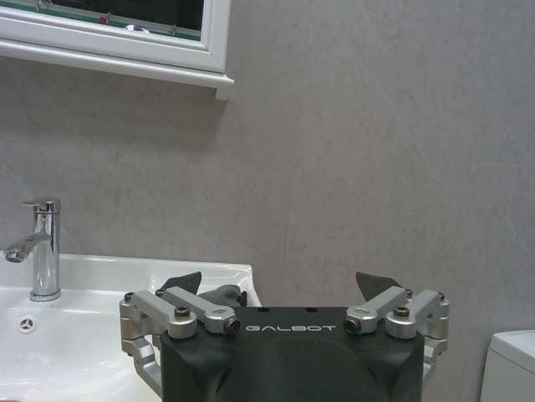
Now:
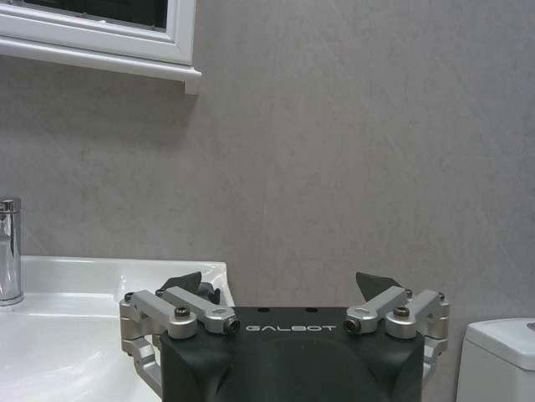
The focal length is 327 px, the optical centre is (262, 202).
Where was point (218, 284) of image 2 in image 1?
[245, 286]
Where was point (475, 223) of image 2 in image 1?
[502, 231]
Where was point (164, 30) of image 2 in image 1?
[197, 38]
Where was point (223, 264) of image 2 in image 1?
[249, 266]
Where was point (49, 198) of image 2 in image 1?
[85, 199]
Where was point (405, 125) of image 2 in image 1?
[432, 131]
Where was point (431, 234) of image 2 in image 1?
[457, 242]
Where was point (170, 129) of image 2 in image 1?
[200, 133]
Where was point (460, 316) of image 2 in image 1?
[484, 326]
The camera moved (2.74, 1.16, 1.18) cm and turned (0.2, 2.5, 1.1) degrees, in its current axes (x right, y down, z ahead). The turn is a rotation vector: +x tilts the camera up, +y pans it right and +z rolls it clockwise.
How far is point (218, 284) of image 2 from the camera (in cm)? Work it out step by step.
In image 1: (245, 286)
Lens distortion: small
Without the rotation = (245, 286) rotated by (-0.2, -2.5, -1.1) degrees = (232, 288)
Shift in x = 232 - 218 = 14 px
Pixels from centre = 232 - 262 = -30 px
Depth = (focal length × move right - pixels from centre × move ahead) / shift = (327 × 2.74 - (-30) × 1.18) / 14 = (895.98 - (-35.4)) / 14 = 931.38 / 14 = 66.5 cm
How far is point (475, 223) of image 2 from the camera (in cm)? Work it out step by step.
In image 1: (502, 231)
Lens distortion: small
Without the rotation = (502, 231) rotated by (-0.2, -2.5, -1.1) degrees = (481, 227)
Shift in x = 481 - 475 = 6 px, too small to triangulate
Estimated depth ≈ 88.2 cm
